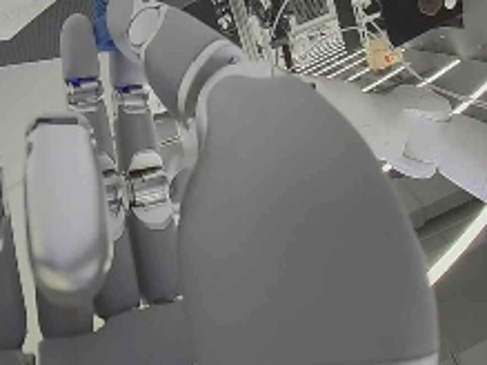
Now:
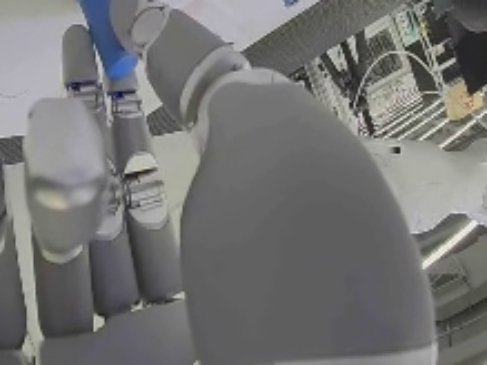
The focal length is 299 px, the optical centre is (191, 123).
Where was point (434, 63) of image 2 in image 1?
[360, 15]
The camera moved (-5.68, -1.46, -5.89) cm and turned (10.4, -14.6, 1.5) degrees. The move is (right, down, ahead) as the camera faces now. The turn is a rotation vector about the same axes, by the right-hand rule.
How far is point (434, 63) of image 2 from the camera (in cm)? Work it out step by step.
In image 1: (360, 15)
Lens distortion: too large to triangulate
Estimated depth ≈ 260.4 cm
